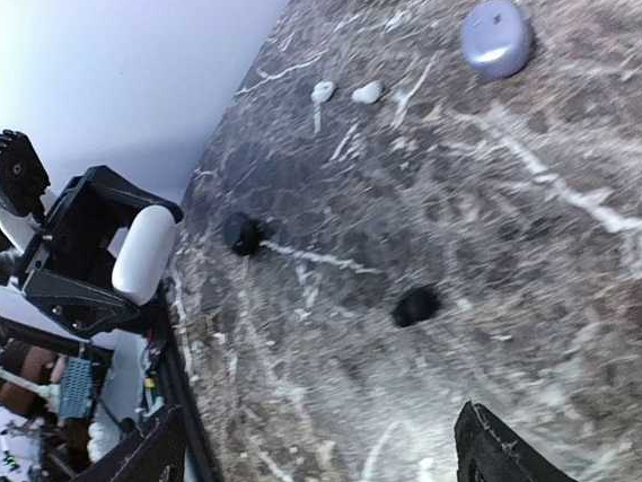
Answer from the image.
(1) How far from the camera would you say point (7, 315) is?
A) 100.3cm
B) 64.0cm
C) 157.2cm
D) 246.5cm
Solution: B
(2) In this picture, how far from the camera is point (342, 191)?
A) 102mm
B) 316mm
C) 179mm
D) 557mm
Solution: B
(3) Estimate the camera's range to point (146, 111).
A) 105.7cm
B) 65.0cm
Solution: B
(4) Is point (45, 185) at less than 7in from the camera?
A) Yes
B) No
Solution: B
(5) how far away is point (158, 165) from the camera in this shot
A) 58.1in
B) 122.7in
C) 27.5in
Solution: C
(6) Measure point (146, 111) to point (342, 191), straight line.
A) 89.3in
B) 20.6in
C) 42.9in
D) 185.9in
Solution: B
